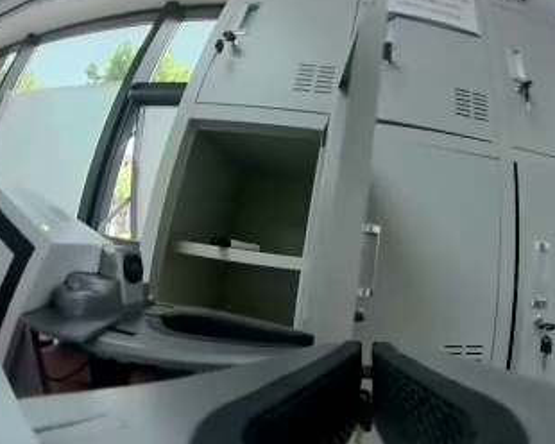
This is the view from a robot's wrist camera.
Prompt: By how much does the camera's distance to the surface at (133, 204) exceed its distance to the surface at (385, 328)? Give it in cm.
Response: Close to 117.7 centimeters.

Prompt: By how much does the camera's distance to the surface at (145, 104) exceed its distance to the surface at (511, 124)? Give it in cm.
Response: Close to 109.7 centimeters.

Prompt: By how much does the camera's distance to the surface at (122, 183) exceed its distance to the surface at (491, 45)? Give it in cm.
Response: Close to 111.2 centimeters.

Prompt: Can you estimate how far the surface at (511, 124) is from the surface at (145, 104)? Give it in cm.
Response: It comes to 165.1 centimeters.

